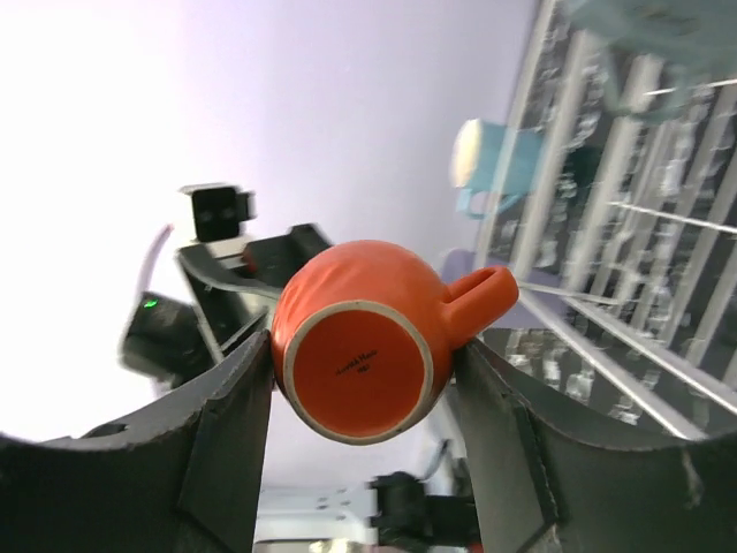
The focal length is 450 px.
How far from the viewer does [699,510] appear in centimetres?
4.0

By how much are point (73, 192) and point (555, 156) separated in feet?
2.448

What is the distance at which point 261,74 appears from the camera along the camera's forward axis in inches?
28.04

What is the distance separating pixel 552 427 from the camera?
0.070m

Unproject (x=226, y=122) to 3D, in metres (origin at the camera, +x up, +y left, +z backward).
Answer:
(0.257, 0.238, -0.728)

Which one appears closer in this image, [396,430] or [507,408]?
[507,408]

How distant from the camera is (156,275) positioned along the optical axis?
0.776 metres

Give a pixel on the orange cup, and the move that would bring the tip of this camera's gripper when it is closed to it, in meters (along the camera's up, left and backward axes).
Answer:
(366, 334), offset (0.006, 0.000, 0.036)

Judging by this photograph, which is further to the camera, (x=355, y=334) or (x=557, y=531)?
(x=355, y=334)

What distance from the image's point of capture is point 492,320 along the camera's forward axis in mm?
134

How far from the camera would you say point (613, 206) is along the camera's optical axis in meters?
0.436

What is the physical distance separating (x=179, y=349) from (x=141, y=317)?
3.8 cm

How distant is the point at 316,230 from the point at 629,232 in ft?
0.929

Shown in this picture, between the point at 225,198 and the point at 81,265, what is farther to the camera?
the point at 81,265

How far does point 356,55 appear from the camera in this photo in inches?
28.10

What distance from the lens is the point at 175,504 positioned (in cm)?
6.4

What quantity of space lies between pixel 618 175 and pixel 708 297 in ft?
0.385

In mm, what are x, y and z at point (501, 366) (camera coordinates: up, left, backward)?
(-20, -31, -107)
